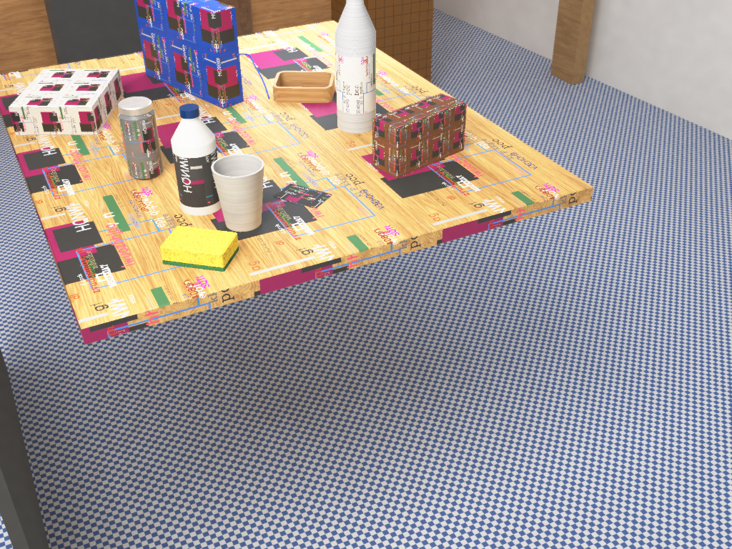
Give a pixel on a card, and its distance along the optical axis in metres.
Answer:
(302, 195), 1.419 metres

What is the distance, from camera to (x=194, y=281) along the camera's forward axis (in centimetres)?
121.0

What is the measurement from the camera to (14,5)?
3950mm

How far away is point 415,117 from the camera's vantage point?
4.782 ft

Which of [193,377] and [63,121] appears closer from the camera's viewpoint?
[63,121]

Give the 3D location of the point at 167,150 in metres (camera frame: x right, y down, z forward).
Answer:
(-0.370, -0.231, 1.570)

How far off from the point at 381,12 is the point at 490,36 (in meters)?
1.277

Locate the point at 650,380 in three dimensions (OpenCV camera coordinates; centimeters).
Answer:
(76.0, 28.3, 224.7)

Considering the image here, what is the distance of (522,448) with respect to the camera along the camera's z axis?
2.046 metres

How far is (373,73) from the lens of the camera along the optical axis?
5.185ft

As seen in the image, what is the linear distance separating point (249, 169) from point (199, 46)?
0.496m

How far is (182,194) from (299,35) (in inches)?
35.65

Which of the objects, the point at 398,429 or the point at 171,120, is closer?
the point at 171,120

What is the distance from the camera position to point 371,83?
5.201ft

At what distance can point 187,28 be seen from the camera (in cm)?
170.4

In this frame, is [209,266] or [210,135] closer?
[209,266]

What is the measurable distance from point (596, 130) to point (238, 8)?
2.044 metres

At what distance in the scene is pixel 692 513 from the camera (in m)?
1.877

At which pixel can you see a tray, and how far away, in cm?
[304,86], 182.1 cm
